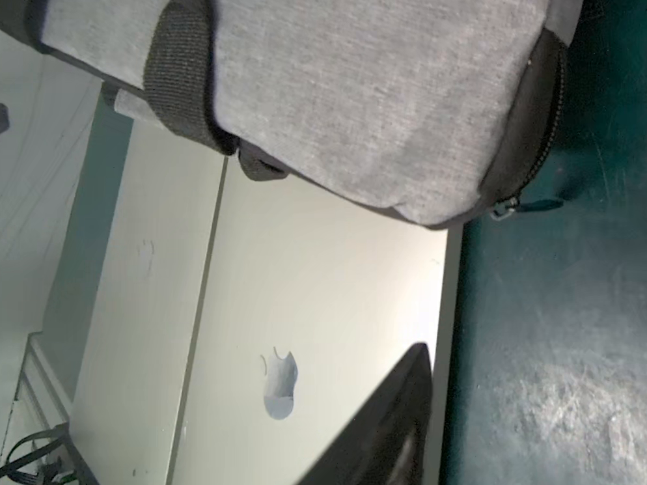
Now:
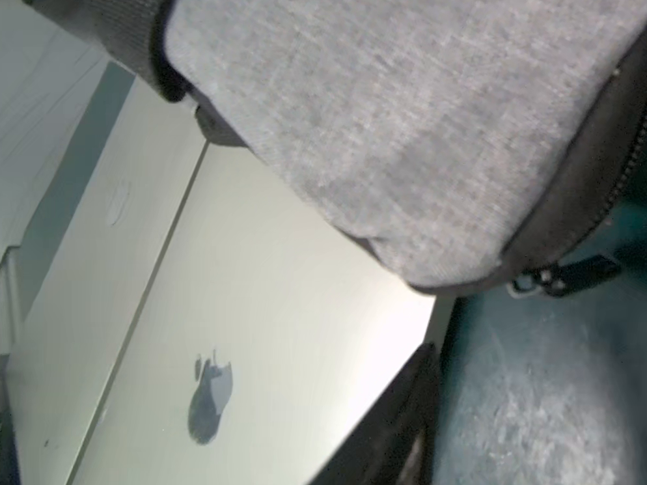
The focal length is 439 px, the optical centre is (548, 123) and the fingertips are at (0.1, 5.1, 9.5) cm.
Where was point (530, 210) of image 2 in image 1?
[491, 159]
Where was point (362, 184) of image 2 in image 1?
[382, 173]
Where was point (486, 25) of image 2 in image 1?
[441, 51]
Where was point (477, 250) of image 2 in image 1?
[463, 190]
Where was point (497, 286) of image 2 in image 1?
[482, 213]
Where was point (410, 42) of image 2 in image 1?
[395, 74]
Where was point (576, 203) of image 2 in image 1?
[520, 148]
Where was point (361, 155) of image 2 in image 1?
[378, 155]
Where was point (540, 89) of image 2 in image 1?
[482, 83]
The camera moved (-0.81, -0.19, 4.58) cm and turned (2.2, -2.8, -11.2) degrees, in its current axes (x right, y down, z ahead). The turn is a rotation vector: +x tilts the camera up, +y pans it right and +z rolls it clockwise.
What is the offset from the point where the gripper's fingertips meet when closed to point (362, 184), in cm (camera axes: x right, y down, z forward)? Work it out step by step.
Same point in image 1: (382, 173)
Lens distortion: small
Corrected for the turn = (382, 173) rotated by (-2.2, 2.8, 11.2) degrees = (397, 158)
Parallax in x = 397 - 362 = 35 px
Pixels from centre = 397 - 548 = -151 px
Depth = (focal length * move right - pixels from centre * move ahead) / parallax = (439 * (-0.81) - (-151) * 4.58) / 35 = (-355.59 - (-691.58)) / 35 = 335.99 / 35 = 9.6 cm
Right of the camera = (x - centre x) * depth / focal length = (362 - 548) * 9.6 / 439 = -4.1 cm
Down from the camera = (y - centre y) * depth / focal length = (184 - 123) * 9.6 / 439 = 1.3 cm
From the fingertips = (right, down, depth) - fingertips = (-4.1, 1.3, 9.6) - (0.1, 5.1, 9.5) = (-4.2, -3.8, 0.1) cm
Between the fingers? no
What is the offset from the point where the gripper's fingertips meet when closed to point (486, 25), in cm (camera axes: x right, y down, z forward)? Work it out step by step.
Same point in image 1: (441, 51)
Lens distortion: small
Corrected for the turn = (441, 51) rotated by (-2.2, 2.8, 11.2) degrees = (478, 52)
Parallax in y = 52 - 25 = 27 px
Pixels from centre = 52 - 123 = -71 px
Depth = (focal length * move down - pixels from centre * move ahead) / parallax = (439 * (-0.19) - (-71) * 4.58) / 27 = (-83.41 - (-325.18)) / 27 = 241.77 / 27 = 9.0 cm
Right of the camera = (x - centre x) * depth / focal length = (486 - 548) * 9.0 / 439 = -1.3 cm
Down from the camera = (y - centre y) * depth / focal length = (25 - 123) * 9.0 / 439 = -2.0 cm
From the fingertips = (right, down, depth) - fingertips = (-1.3, -2.0, 9.0) - (0.1, 5.1, 9.5) = (-1.4, -7.1, -0.5) cm
Between the fingers? no
